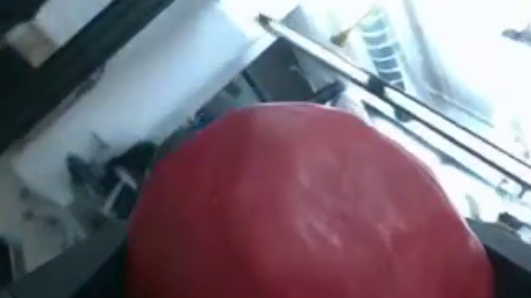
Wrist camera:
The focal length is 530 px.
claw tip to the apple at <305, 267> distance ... 3.4cm.
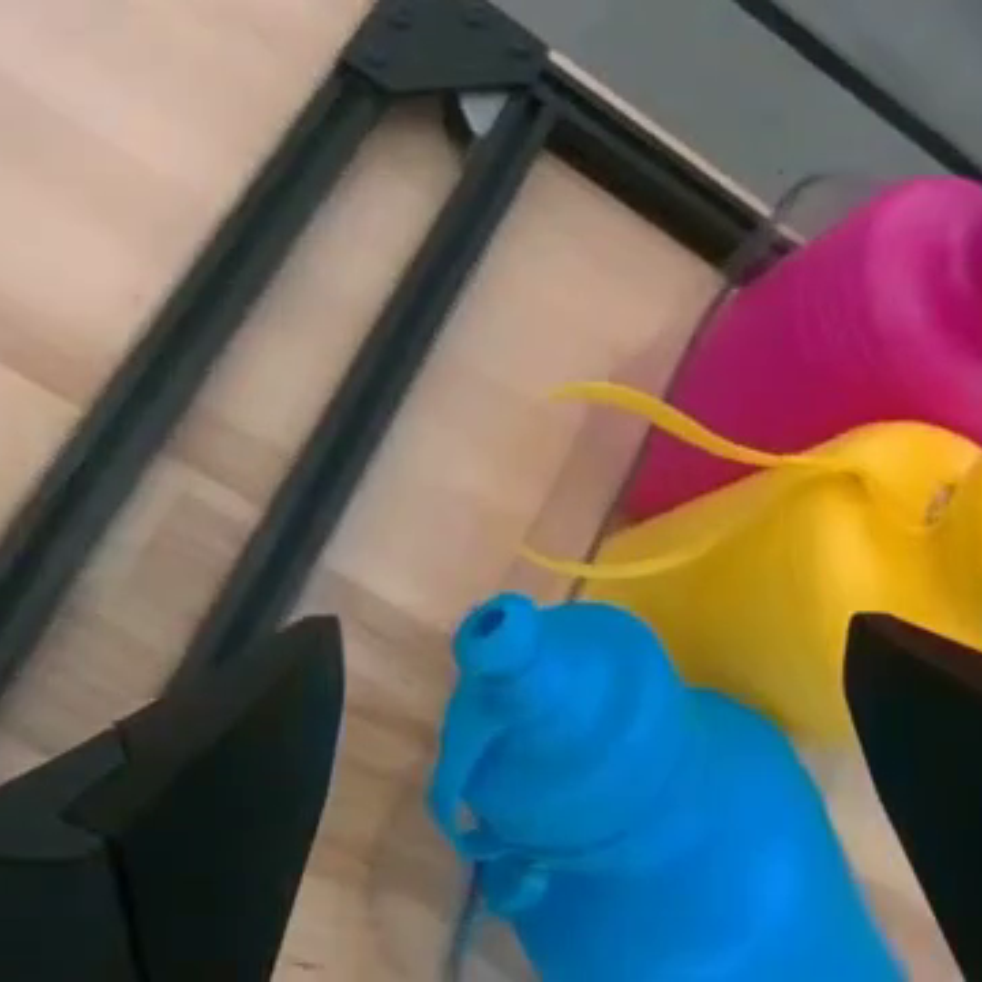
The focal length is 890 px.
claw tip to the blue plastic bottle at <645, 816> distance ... 6.3cm.
